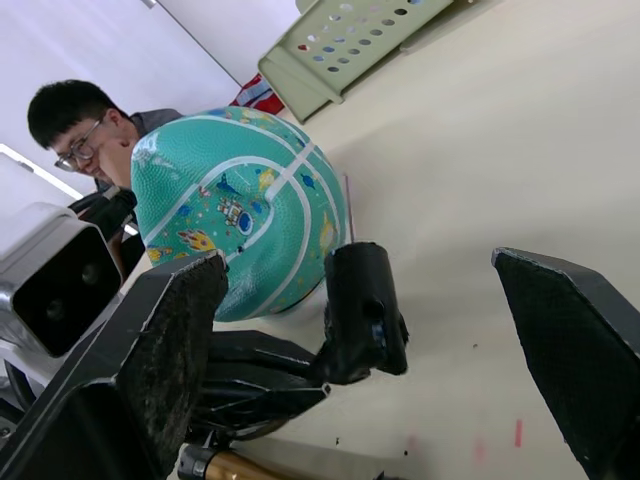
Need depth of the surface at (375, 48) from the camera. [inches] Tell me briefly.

The depth of the surface at (375, 48) is 19 in.

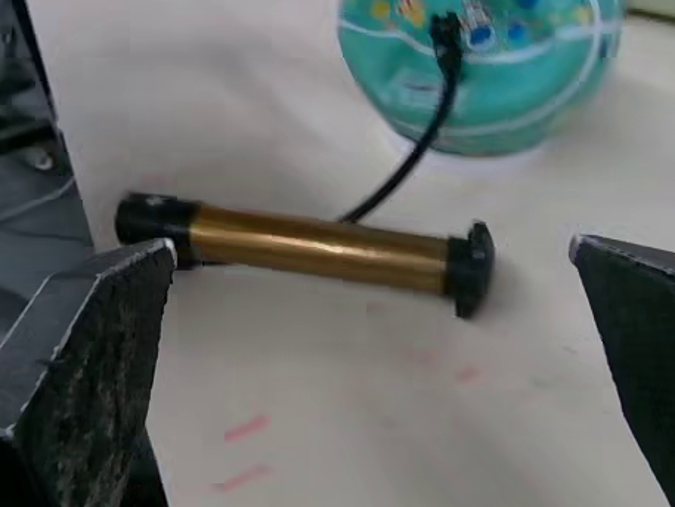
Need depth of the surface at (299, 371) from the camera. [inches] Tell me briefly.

The depth of the surface at (299, 371) is 11 in.

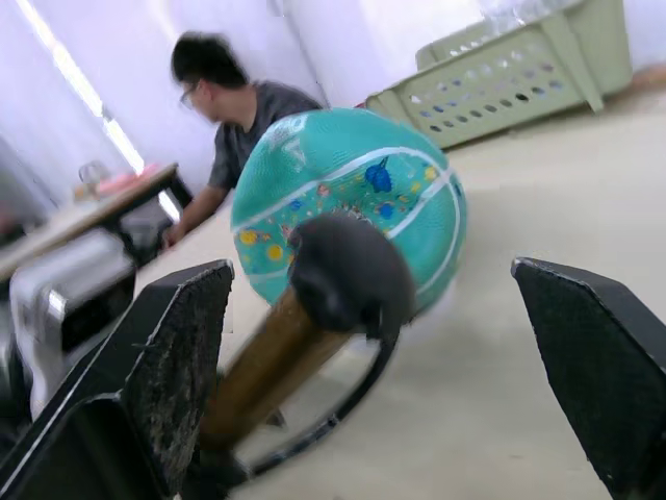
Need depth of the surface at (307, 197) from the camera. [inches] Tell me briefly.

The depth of the surface at (307, 197) is 12 in.

